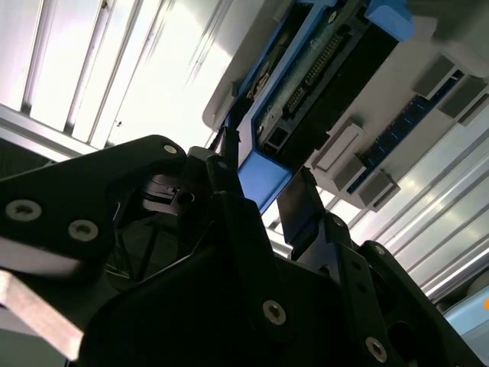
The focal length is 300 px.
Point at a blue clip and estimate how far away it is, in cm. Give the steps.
Pixel: (391, 14)
Endpoints: (370, 20), (411, 20)
Apparent size = 411 - 370 = 41 px
Physical size ≈ 1.3 cm
Distance from the camera = focal length * physical size / apparent size = 300 * 1.3 / 41 = 9.5 cm
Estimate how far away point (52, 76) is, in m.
0.269
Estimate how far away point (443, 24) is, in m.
0.128
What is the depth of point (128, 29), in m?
0.249
